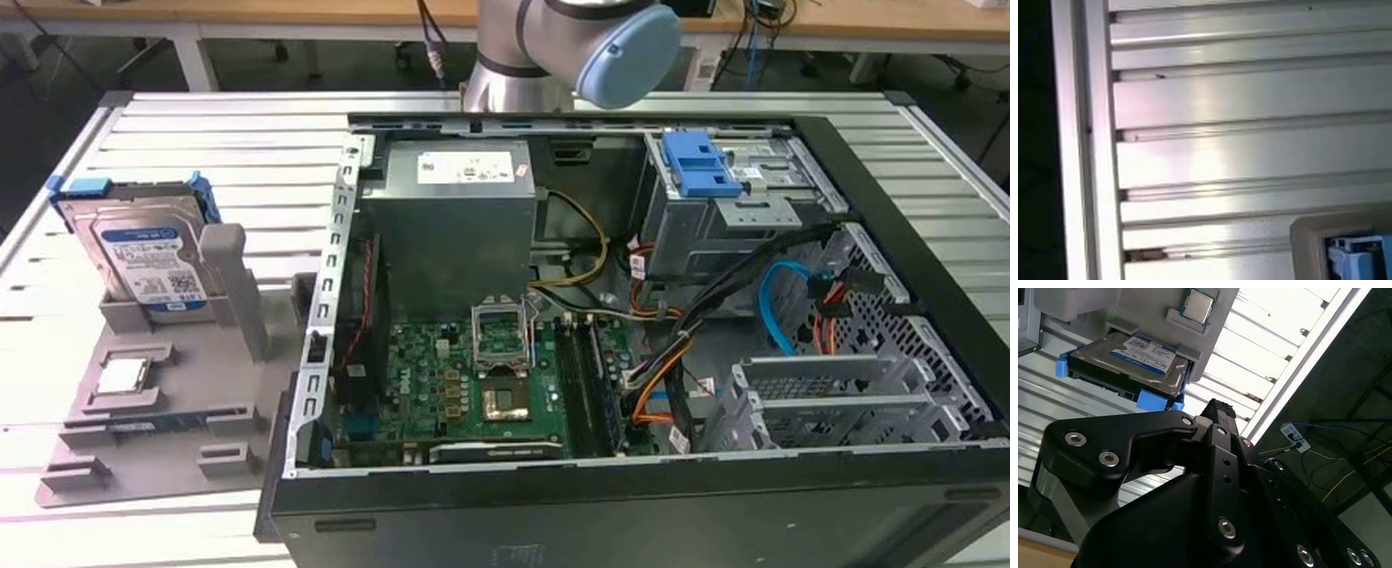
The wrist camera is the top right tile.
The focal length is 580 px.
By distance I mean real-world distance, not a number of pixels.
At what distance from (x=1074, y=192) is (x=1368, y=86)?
0.21 metres

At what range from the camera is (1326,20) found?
392mm

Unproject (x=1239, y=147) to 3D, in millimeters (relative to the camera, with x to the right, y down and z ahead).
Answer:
(24, 6, 386)

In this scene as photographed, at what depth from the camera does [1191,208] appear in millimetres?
384

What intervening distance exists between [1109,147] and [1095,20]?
8.6cm

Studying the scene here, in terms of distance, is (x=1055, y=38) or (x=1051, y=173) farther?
(x=1051, y=173)

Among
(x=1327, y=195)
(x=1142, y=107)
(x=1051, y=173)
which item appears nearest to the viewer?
(x=1327, y=195)

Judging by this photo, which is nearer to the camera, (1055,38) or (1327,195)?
(1327,195)

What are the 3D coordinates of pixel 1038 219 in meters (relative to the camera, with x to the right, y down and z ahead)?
(-0.345, 0.172, 1.265)

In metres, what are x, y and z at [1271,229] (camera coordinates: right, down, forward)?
(0.044, 0.059, 0.374)

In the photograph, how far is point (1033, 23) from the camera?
4.403 ft

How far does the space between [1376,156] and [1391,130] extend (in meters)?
0.02

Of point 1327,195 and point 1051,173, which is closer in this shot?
point 1327,195

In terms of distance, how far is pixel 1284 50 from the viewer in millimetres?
393

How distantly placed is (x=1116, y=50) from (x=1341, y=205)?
0.18 metres

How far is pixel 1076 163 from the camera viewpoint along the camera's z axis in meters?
0.40

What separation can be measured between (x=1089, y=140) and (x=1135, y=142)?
0.110 feet

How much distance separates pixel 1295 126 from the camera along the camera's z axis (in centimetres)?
38.5

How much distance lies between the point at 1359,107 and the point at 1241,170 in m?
0.09

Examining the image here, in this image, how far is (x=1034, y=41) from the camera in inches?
52.53

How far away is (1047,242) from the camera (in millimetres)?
1254

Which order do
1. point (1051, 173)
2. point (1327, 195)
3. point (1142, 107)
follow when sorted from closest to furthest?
point (1327, 195) → point (1142, 107) → point (1051, 173)

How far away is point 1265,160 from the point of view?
1.254 feet
